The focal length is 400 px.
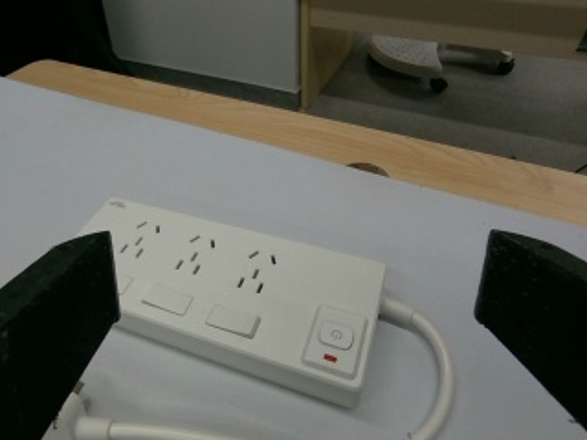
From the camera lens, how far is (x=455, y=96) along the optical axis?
1683 millimetres

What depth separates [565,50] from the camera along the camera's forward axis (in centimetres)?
118.5

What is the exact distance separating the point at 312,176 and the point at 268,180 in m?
0.039

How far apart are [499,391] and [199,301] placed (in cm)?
17.6

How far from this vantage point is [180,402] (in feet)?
0.718

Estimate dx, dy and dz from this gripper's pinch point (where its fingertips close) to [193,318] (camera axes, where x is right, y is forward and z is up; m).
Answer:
(-0.058, 0.116, -0.051)

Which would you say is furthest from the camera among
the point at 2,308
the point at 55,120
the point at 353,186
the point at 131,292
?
the point at 55,120

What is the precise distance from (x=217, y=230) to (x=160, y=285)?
0.056m

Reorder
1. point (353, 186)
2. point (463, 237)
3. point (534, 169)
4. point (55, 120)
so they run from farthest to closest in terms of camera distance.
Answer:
point (55, 120) > point (534, 169) > point (353, 186) > point (463, 237)

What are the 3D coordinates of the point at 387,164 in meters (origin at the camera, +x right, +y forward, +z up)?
(0.092, 0.402, 0.055)

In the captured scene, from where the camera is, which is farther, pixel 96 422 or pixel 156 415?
pixel 156 415

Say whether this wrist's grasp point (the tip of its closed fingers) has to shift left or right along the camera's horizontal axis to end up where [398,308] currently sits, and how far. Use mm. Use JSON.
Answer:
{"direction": "right", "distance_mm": 65}

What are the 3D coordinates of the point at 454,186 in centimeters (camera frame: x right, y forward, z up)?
(14.7, 37.9, 3.1)

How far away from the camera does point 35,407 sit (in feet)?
0.200

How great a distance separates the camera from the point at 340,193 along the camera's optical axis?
34.1 centimetres

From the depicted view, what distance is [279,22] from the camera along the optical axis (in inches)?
54.37

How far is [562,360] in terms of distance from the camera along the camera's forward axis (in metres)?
0.079

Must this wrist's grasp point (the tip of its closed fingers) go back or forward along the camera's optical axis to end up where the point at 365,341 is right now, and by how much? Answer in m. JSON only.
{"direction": "forward", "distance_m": 0.108}

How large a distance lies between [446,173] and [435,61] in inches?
59.17

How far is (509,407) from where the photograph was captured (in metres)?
0.221

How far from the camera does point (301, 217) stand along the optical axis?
321 mm

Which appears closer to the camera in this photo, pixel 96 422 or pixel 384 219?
pixel 96 422

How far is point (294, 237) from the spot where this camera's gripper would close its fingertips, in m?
0.194

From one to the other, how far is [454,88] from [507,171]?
4.949ft

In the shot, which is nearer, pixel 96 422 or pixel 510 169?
pixel 96 422

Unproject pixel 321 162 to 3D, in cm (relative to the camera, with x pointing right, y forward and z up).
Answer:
(2.5, 37.1, 5.3)

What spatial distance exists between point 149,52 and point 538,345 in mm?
1823
